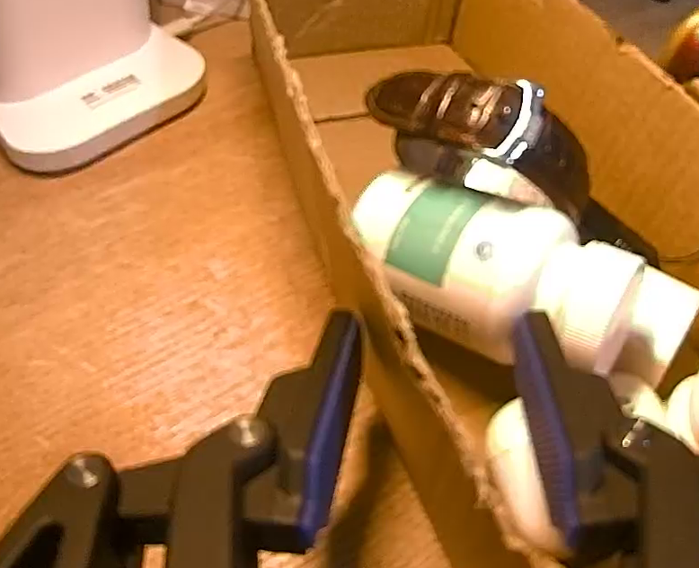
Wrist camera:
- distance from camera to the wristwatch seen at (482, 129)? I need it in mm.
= 137
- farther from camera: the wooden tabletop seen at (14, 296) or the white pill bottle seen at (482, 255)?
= wooden tabletop
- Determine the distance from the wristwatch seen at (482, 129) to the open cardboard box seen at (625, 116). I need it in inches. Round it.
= 3
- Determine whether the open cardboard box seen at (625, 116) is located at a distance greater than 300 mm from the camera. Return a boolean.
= False
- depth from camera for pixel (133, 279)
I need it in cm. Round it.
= 18
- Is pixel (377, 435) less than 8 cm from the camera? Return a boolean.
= False
